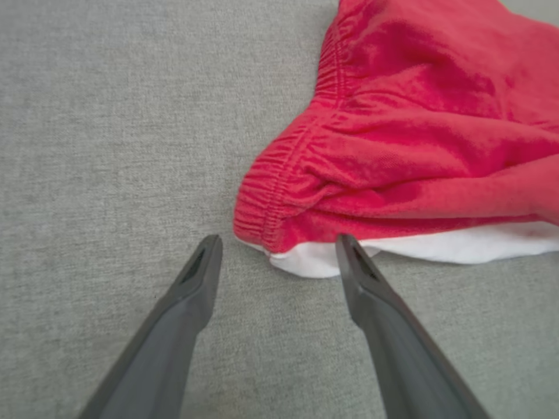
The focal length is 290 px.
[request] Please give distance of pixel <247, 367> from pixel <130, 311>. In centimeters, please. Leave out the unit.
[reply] 5.0
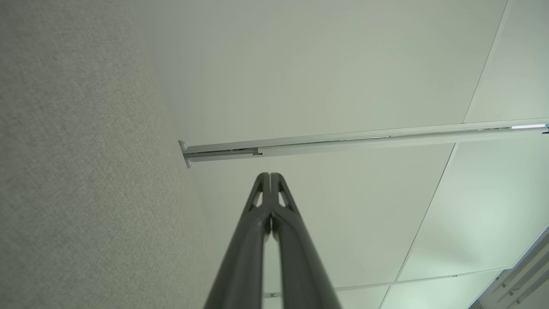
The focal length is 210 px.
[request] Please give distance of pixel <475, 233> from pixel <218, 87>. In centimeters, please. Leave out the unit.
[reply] 142.4
